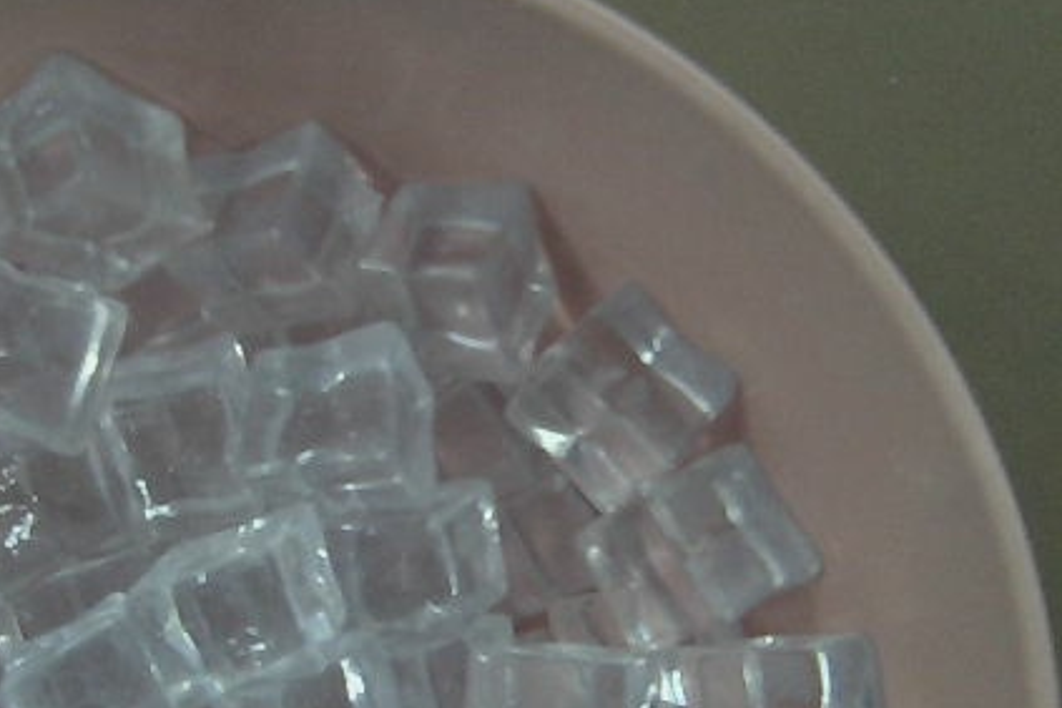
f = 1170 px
Estimate the ice at (623, 392)'s real width, not how big it looks in the image.
28 mm
